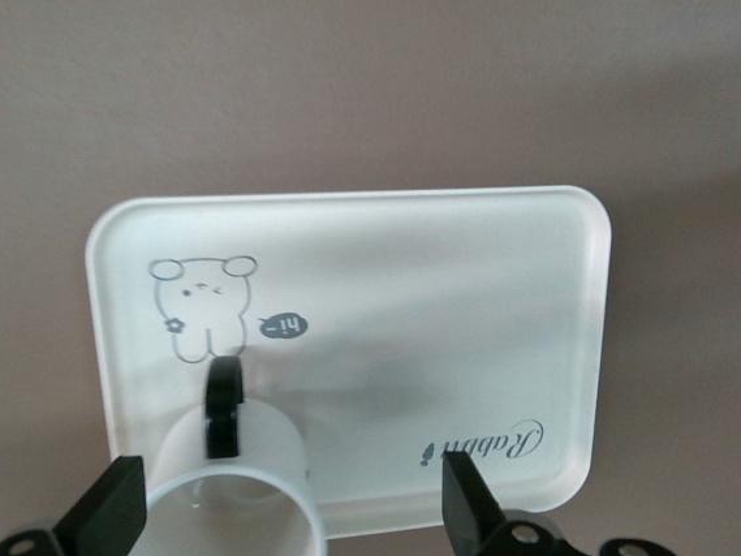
Carrying the tray located at (x=416, y=323) to the cup located at (x=233, y=516) means a horizontal move to the left in the frame.
Vertical direction of the tray located at (x=416, y=323) from the cup located at (x=233, y=516) in the frame: up
